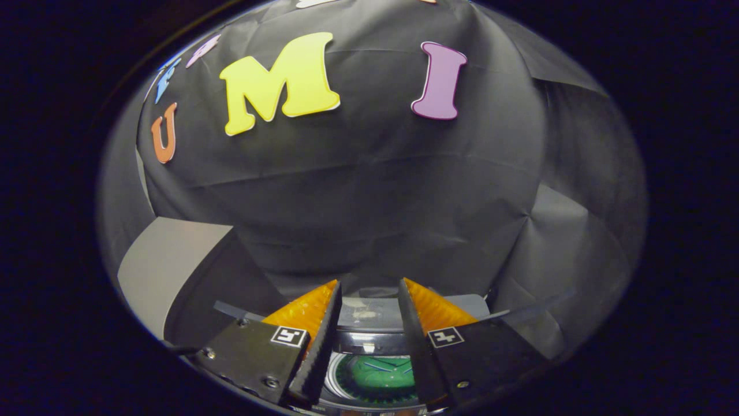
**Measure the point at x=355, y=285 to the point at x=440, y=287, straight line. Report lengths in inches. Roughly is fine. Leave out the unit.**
20

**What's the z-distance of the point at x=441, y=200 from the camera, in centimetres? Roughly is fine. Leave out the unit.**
62

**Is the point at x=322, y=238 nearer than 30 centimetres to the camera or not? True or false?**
false

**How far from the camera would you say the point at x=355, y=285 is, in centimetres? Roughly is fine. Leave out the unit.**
105

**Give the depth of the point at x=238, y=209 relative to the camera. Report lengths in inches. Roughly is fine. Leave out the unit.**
23

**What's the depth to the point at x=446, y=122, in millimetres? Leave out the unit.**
439

